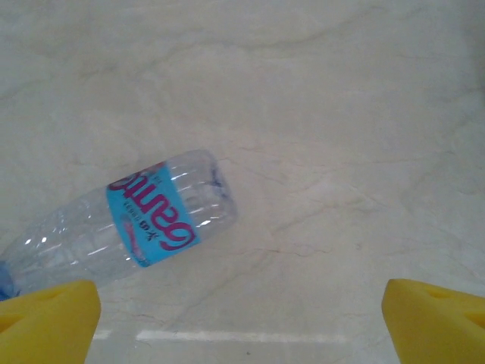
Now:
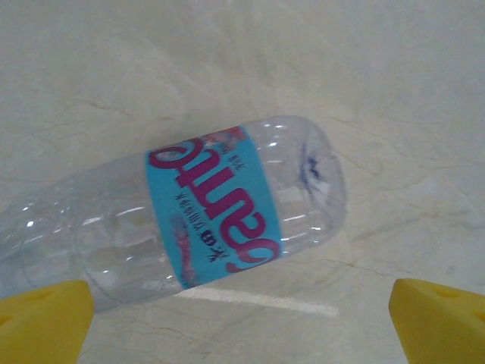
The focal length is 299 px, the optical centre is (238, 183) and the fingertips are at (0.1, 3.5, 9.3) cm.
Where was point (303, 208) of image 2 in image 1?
[205, 203]
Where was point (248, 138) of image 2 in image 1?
[165, 165]
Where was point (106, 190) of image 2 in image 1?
[84, 208]
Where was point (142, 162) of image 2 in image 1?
[104, 189]
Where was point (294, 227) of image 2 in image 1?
[201, 215]
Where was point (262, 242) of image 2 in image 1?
[179, 225]
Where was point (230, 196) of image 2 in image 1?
[155, 199]
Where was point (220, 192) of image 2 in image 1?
[149, 198]
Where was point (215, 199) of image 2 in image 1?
[146, 202]
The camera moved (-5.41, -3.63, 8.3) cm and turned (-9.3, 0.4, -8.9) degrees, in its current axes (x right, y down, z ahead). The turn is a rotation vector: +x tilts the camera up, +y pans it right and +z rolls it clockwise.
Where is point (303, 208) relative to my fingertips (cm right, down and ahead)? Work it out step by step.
Match in image 1: (205, 203)
Lens distortion: small
With the camera's turn undone = (205, 203) rotated by (9.3, -0.4, 8.9) degrees = (204, 149)
Parallax in x = 204 - 303 = -99 px
Pixels from centre = 204 - 238 = -34 px
Depth = (focal length * move right - pixels from centre * move ahead) / parallax = (299 * (-5.41) - (-34) * 8.3) / (-99) = (-1617.59 - (-282.2)) / (-99) = -1335.39 / (-99) = 13.5 cm
Right of the camera = (x - centre x) * depth / focal length = (303 - 238) * 13.5 / 299 = 2.9 cm
Down from the camera = (y - centre y) * depth / focal length = (208 - 183) * 13.5 / 299 = 1.1 cm
Offset = (right, down, depth) - fingertips = (2.9, 1.1, 13.5) - (0.1, 3.5, 9.3) = (2.8, -2.4, 4.2) cm
Would closing now pinch that exact spot? no
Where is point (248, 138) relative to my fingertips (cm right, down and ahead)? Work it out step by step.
Match in image 1: (165, 165)
Lens distortion: small
With the camera's turn undone = (165, 165) rotated by (9.3, -0.4, 8.9) degrees = (168, 104)
Parallax in x = 168 - 248 = -80 px
Pixels from centre = 168 - 238 = -70 px
Depth = (focal length * move right - pixels from centre * move ahead) / parallax = (299 * (-5.41) - (-70) * 8.3) / (-80) = (-1617.59 - (-581)) / (-80) = -1036.59 / (-80) = 13.0 cm
Right of the camera = (x - centre x) * depth / focal length = (248 - 238) * 13.0 / 299 = 0.4 cm
Down from the camera = (y - centre y) * depth / focal length = (138 - 183) * 13.0 / 299 = -2.0 cm
Offset = (right, down, depth) - fingertips = (0.4, -2.0, 13.0) - (0.1, 3.5, 9.3) = (0.3, -5.5, 3.7) cm
Would closing now pinch that exact spot? no
